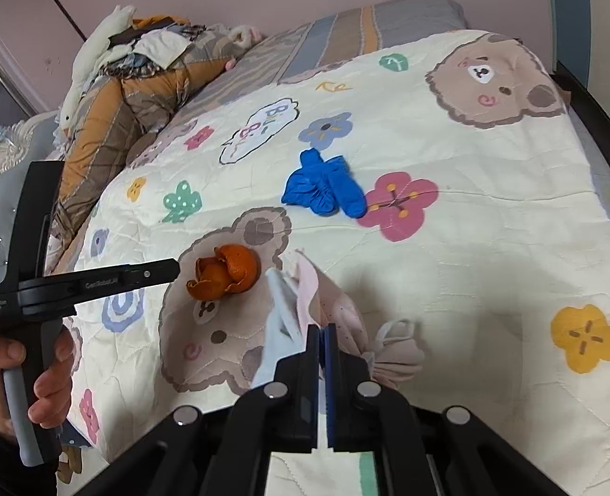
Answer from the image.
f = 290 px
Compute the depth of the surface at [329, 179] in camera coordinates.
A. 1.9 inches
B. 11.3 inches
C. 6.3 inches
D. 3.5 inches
B
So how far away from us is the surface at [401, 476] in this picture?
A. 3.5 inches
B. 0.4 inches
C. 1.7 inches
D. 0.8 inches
C
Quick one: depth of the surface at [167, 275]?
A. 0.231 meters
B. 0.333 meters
A
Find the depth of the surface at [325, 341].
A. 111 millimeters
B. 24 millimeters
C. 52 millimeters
A
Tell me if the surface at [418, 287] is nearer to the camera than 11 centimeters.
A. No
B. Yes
A
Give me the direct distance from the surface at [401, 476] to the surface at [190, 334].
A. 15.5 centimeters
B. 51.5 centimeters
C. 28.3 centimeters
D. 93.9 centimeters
C
